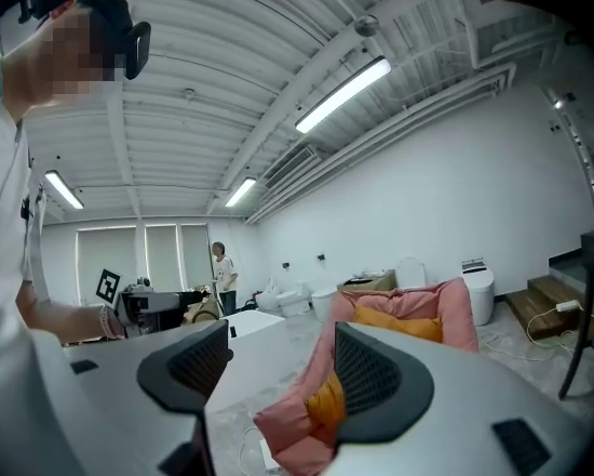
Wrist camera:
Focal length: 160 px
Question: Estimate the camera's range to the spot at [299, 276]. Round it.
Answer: 378 centimetres

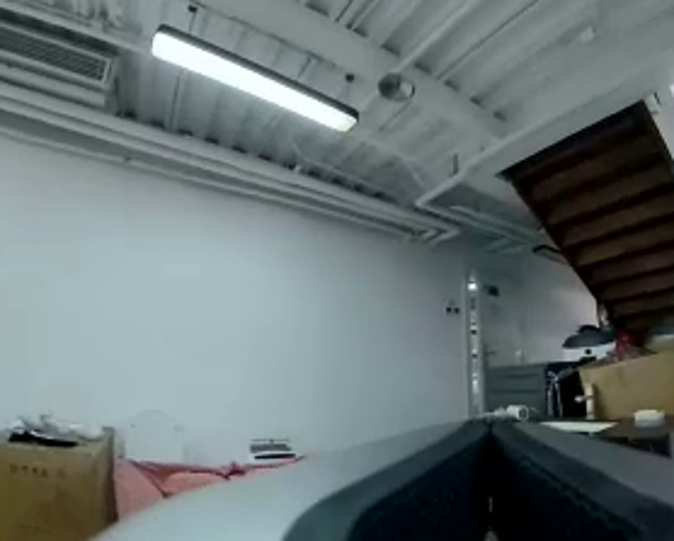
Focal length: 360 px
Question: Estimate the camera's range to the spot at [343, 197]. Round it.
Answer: 307 centimetres

